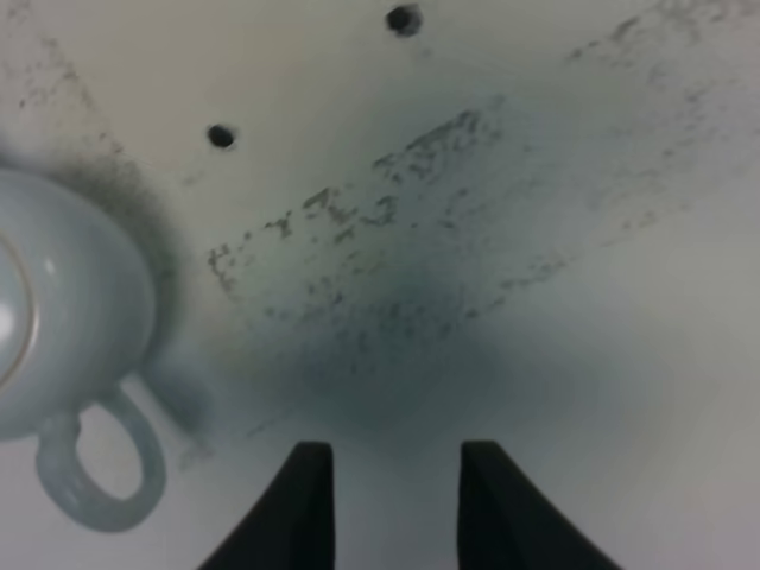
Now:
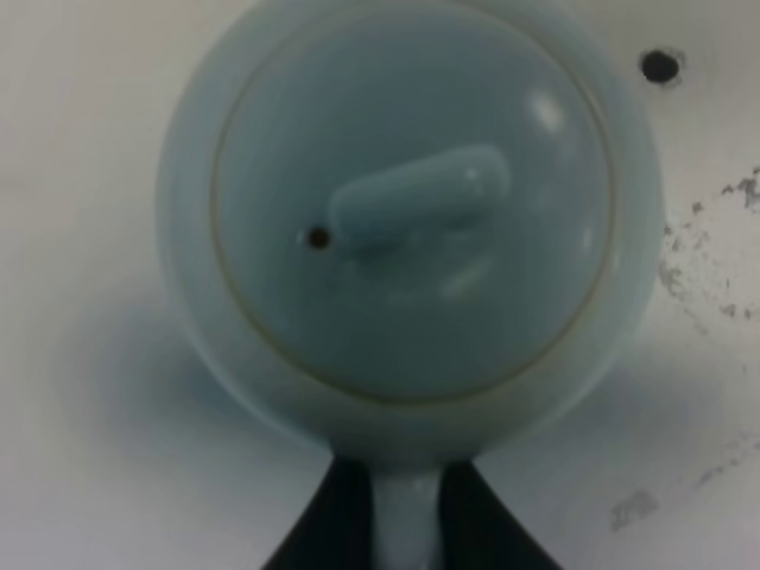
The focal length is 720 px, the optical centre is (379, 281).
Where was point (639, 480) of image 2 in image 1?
[185, 438]
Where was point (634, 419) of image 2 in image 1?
[185, 391]
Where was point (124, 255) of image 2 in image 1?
out of view
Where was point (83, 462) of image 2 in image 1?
out of view
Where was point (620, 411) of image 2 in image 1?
[175, 384]
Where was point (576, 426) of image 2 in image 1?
[140, 395]
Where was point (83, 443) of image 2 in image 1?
out of view
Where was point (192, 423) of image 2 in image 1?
out of view
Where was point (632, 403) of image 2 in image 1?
[184, 378]
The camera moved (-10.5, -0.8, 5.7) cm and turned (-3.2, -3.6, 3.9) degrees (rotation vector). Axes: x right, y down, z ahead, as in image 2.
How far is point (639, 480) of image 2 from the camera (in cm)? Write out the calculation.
Match in image 1: (185, 438)
Lens distortion: small
Without the rotation = (185, 438) rotated by (3.2, 3.6, -3.9) degrees = (244, 405)
Shift in x = 244 - 639 = -395 px
Pixels from centre = 244 - 379 = -135 px
Depth = (focal length · move right - pixels from centre · move ahead) / shift = (720 · (-10.5) - (-135) · 5.7) / (-395) = (-7560 - (-769.5)) / (-395) = -6790.5 / (-395) = 17.2 cm
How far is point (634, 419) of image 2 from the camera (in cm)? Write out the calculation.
Match in image 1: (185, 391)
Lens distortion: small
Without the rotation = (185, 391) rotated by (3.2, 3.6, -3.9) degrees = (240, 360)
Shift in x = 240 - 634 = -394 px
Pixels from centre = 240 - 379 = -139 px
Depth = (focal length · move right - pixels from centre · move ahead) / shift = (720 · (-10.5) - (-139) · 5.7) / (-394) = (-7560 - (-792.3)) / (-394) = -6767.7 / (-394) = 17.2 cm
